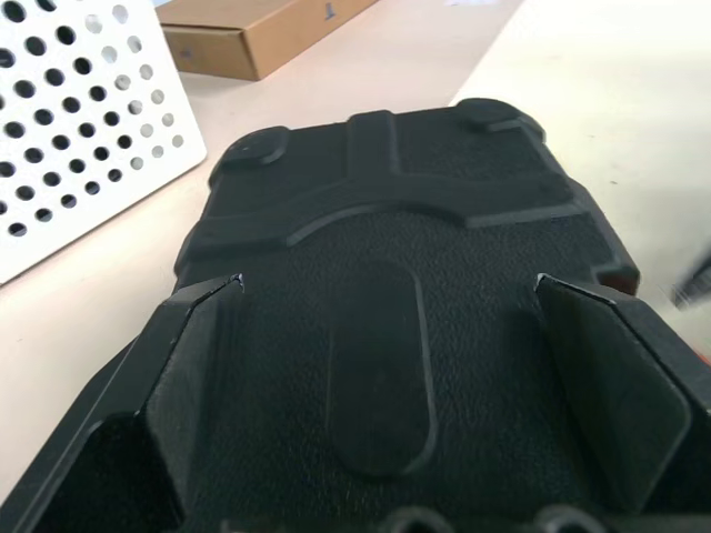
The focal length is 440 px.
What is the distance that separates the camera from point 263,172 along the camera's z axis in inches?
6.15

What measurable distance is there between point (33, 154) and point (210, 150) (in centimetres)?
9.7

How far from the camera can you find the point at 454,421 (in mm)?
78

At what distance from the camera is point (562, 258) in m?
0.10

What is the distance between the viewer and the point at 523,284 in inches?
3.92

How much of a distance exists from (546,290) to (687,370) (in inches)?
1.33

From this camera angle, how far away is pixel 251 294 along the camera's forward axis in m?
0.11

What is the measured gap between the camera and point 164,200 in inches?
9.84

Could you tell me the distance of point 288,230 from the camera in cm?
12.1

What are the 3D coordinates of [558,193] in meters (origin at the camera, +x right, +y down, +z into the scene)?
(0.055, -0.020, 0.119)

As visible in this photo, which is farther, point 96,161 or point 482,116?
point 96,161

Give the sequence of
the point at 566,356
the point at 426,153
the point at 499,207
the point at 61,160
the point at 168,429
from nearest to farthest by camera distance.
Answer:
the point at 168,429 → the point at 566,356 → the point at 499,207 → the point at 426,153 → the point at 61,160

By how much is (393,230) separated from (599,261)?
0.164ft

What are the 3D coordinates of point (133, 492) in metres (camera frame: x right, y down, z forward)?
(-0.031, 0.031, 0.060)

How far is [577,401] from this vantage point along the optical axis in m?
0.08

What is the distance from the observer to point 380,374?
3.38 inches

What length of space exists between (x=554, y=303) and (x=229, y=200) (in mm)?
105

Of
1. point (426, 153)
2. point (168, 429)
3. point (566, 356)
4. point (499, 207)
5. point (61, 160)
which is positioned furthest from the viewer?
point (61, 160)

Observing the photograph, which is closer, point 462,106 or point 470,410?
point 470,410

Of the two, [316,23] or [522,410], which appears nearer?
[522,410]

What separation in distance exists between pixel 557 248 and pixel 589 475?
53 millimetres

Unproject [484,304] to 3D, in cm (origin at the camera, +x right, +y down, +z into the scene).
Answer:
(2.8, 0.8, 9.7)

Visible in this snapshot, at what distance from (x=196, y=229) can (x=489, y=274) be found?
3.45 inches
